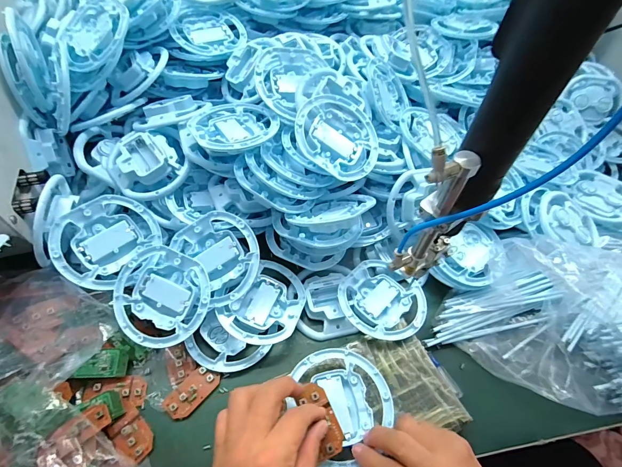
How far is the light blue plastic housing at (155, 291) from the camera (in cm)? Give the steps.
Opposite edges: (161, 245), (161, 348)
True size ~ 11.2 cm
Size in pixels = 348 - 245 = 103 px
Focal length ~ 330 px
Depth = focal length * true size / size in pixels = 330 * 11.2 / 103 = 35.9 cm
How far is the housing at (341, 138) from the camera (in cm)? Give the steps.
Opposite edges: (298, 109), (375, 164)
True size ~ 11.2 cm
Size in pixels = sqrt((375 - 298)**2 + (164 - 109)**2) = 95 px
Depth = focal length * true size / size in pixels = 330 * 11.2 / 95 = 38.9 cm
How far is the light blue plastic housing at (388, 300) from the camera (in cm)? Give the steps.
Opposite edges: (338, 300), (426, 300)
True size ~ 10.8 cm
Size in pixels = 426 - 338 = 88 px
Depth = focal length * true size / size in pixels = 330 * 10.8 / 88 = 40.5 cm
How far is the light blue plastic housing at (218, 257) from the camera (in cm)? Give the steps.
Opposite edges: (198, 219), (245, 293)
True size ~ 10.1 cm
Size in pixels = sqrt((245 - 198)**2 + (293 - 219)**2) = 88 px
Depth = focal length * true size / size in pixels = 330 * 10.1 / 88 = 37.9 cm
